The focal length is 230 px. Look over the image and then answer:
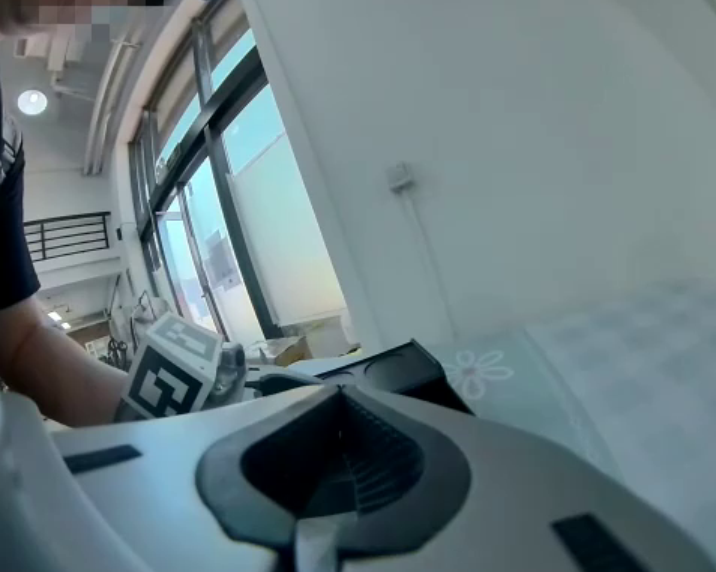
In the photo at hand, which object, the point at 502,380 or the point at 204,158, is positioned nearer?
the point at 502,380

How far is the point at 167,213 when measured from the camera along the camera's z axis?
220.0cm

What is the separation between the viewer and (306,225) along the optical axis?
4.443 feet

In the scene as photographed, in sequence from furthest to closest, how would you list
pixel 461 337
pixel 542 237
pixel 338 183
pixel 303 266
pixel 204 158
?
pixel 204 158 > pixel 303 266 > pixel 338 183 > pixel 461 337 > pixel 542 237

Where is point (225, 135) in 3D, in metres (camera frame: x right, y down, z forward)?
(-1.099, -1.260, 1.500)

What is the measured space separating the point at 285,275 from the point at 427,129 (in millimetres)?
1233

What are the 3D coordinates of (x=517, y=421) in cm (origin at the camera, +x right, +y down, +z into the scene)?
(20.5, 17.4, 23.6)

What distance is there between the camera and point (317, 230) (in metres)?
1.331

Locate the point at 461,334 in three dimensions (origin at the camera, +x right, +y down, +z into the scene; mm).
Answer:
(366, 170, 758)

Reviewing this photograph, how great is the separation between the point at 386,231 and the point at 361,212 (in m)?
0.124

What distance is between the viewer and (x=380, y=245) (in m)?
0.816

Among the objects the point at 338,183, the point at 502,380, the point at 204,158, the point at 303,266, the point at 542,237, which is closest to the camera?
the point at 502,380

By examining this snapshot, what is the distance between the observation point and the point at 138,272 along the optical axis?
2.578m

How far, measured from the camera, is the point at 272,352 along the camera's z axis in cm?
117.2

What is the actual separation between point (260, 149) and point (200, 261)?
125.4 centimetres

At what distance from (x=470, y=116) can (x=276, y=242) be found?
132.1 centimetres

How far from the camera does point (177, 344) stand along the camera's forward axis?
145 mm

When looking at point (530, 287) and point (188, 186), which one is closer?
point (530, 287)

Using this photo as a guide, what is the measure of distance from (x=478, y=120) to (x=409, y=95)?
0.254m

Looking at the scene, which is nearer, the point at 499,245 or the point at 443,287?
the point at 499,245

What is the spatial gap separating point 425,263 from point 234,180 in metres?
1.620

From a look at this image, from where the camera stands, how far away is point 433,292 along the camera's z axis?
77.2cm

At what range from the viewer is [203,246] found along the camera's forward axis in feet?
6.133
